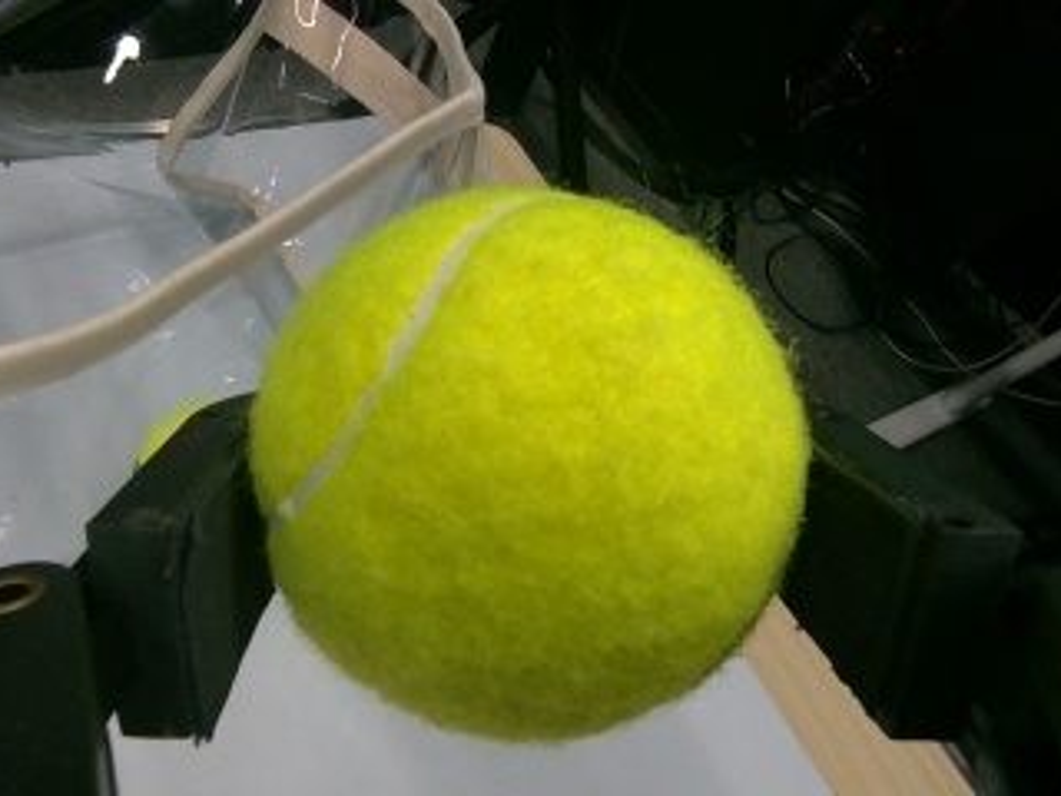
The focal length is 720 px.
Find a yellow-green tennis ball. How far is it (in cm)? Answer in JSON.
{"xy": [528, 452], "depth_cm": 6.4}
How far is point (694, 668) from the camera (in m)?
0.07
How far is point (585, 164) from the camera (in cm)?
148.4
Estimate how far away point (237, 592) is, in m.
0.08
